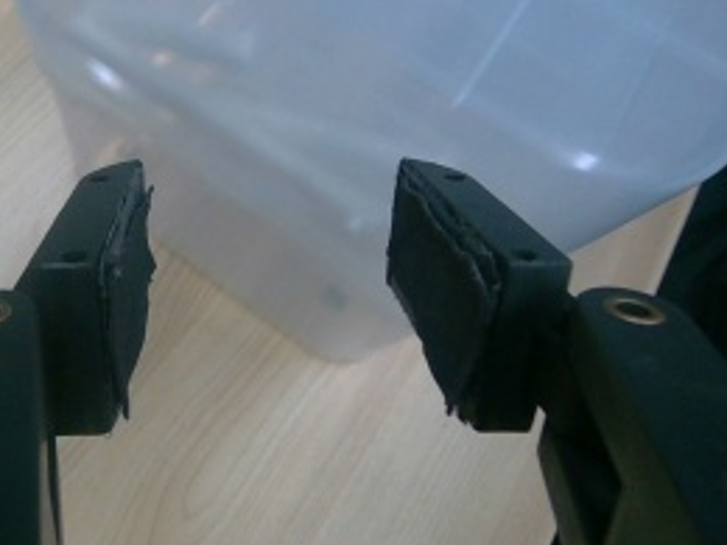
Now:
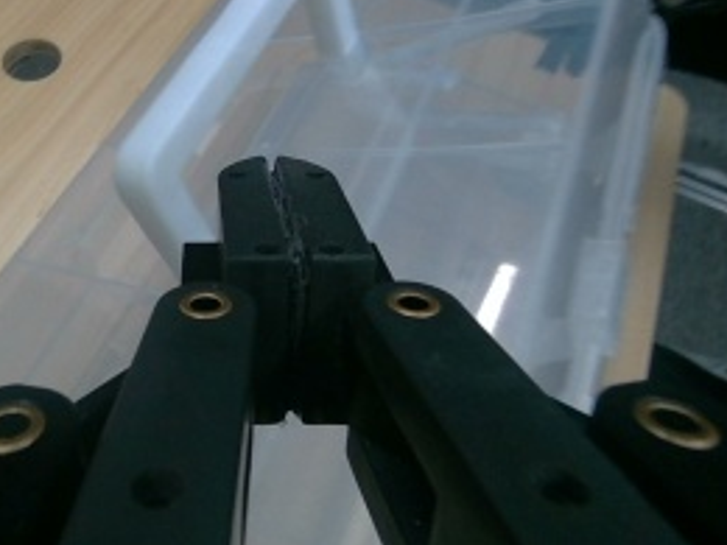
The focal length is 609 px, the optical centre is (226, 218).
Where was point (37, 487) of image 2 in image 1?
on the gripper
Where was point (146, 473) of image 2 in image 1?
on the gripper
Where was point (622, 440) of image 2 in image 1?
on the gripper
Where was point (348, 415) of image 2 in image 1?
on the gripper
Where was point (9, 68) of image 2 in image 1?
out of view
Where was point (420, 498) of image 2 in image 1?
on the gripper
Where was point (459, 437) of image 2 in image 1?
on the gripper
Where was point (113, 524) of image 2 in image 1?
on the gripper
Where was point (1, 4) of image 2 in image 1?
out of view
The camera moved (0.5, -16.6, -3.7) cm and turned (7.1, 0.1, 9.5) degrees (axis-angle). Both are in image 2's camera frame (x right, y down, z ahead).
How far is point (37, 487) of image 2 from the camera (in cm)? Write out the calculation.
Same point in image 1: it moves with the camera, so can't triangulate
Depth by eye ≈ 5.3 cm
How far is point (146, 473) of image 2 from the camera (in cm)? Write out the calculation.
Same point in image 1: it moves with the camera, so can't triangulate
Depth by eye ≈ 5.2 cm
